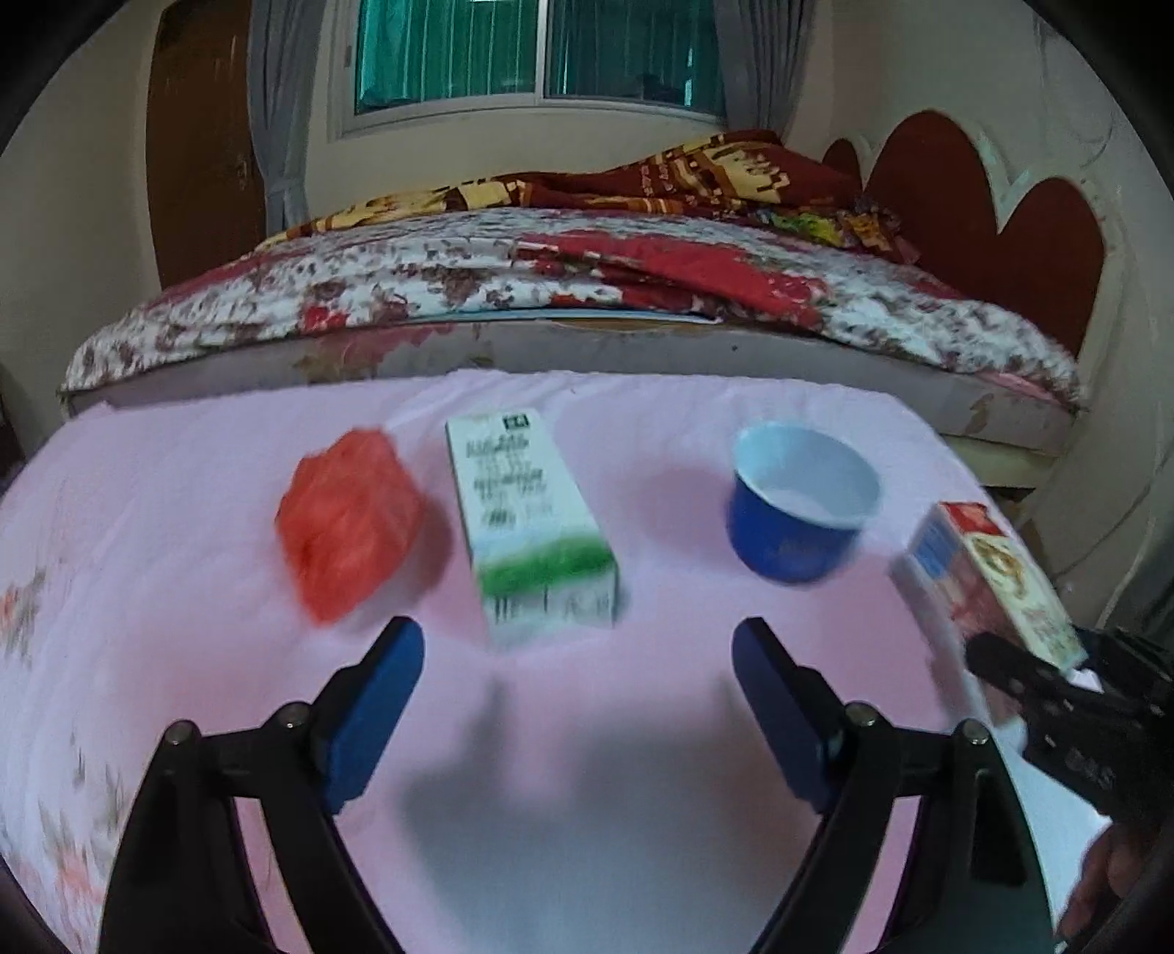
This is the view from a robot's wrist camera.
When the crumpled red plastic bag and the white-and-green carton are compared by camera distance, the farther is the white-and-green carton.
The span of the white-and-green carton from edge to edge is 5 centimetres.
